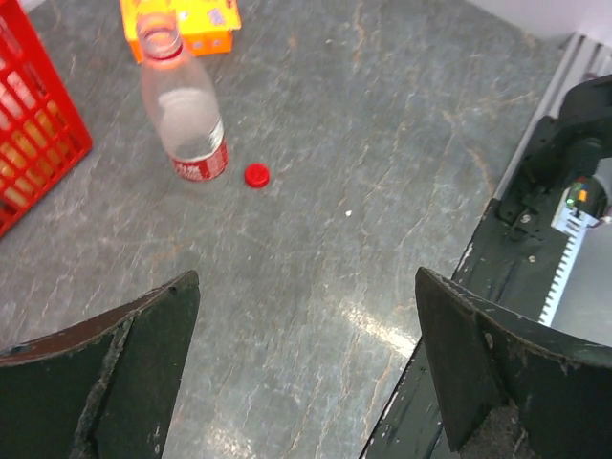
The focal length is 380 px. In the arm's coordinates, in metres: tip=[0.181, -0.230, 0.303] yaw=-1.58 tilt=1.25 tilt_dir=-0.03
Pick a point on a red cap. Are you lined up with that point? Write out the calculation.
Red cap: at (255, 174)
Where the gripper would land if lowered straight down: (291, 346)
Offset right in the picture: about -0.050 m
Offset up in the picture: about 0.207 m
Picture right, in the arm's axes = (cos(yaw), sin(yaw)) = (cos(-1.58), sin(-1.58)) = (-0.009, -1.000)
Picture up, in the arm's axes = (-sin(yaw), cos(yaw)) = (1.000, -0.009)
Move = offset right * picture right + offset up * picture up = -0.050 * (-0.009, -1.000) + 0.207 * (1.000, -0.009) = (0.207, 0.048) m
Goal = tip + move = (0.181, -0.230) + (0.207, 0.048) = (0.388, -0.182) m
Length of the move = sqrt(0.207^2 + 0.048^2) = 0.212 m
Lined up (within 0.02 m)? 0.212 >= 0.02, so no
